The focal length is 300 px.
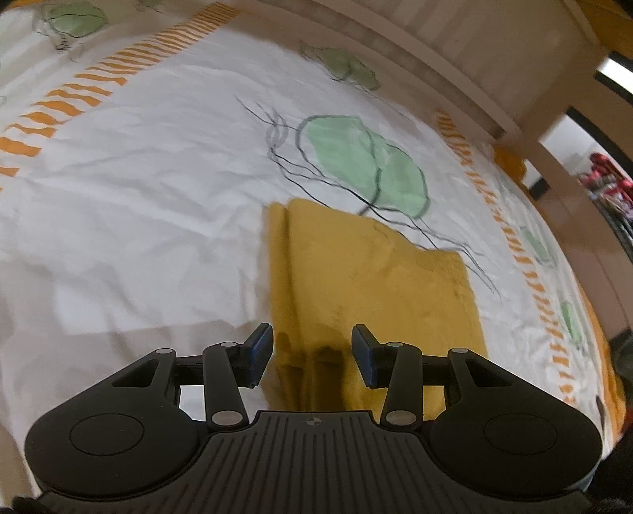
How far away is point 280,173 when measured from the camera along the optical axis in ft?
1.097

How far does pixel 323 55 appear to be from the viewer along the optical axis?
2.410 feet

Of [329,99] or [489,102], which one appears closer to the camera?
[329,99]

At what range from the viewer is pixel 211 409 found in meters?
0.064

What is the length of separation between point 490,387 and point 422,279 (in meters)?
0.261

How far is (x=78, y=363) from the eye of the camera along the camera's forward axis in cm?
12.6

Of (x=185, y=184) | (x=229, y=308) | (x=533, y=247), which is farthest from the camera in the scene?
(x=533, y=247)

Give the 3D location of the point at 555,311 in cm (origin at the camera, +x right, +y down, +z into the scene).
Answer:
(58.9, 11.5, 52.1)

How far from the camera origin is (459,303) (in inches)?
12.93

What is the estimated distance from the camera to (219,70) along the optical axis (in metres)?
0.430

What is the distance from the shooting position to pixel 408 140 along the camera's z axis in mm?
620

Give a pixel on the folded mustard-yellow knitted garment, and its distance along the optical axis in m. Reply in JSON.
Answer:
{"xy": [372, 293], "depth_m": 0.270}

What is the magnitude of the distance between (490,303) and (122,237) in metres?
0.460

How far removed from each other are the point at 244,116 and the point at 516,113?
136.9 cm

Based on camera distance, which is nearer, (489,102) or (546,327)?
(546,327)

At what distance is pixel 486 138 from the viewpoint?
109.7cm

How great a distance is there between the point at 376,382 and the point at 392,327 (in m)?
0.162

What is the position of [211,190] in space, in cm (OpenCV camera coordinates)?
(-9.6, -7.0, 26.2)
